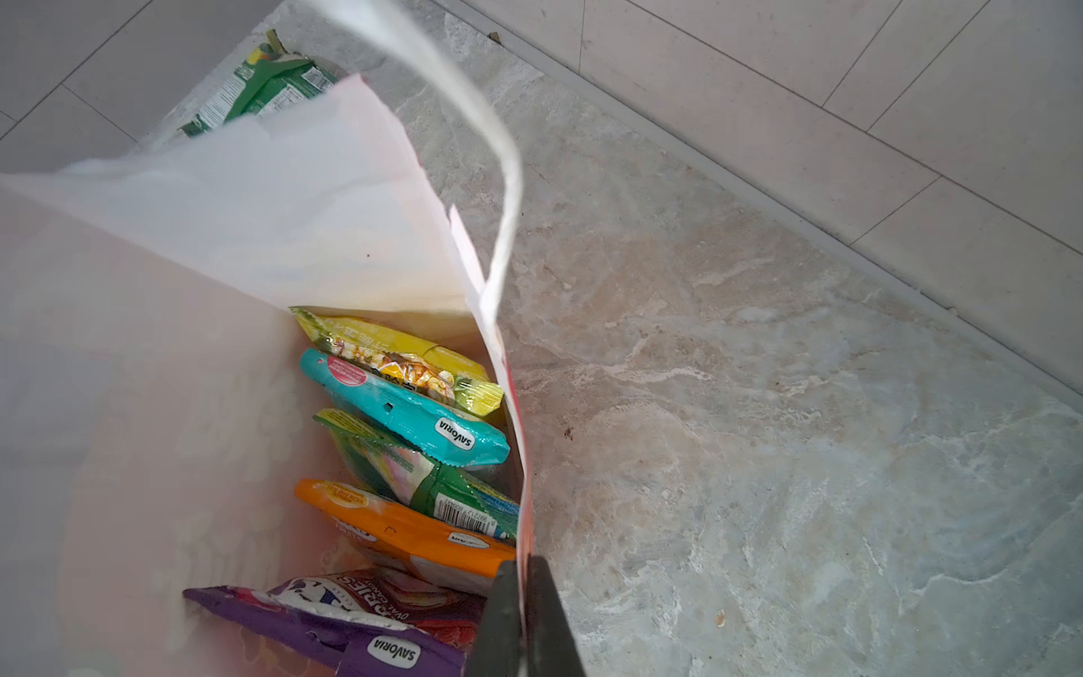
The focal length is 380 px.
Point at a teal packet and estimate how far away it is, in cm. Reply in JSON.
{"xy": [449, 433], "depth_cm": 20.2}
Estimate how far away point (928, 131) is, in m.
0.27
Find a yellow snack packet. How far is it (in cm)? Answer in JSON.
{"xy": [415, 363], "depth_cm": 20.7}
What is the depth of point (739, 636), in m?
0.29
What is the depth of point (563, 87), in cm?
41.4
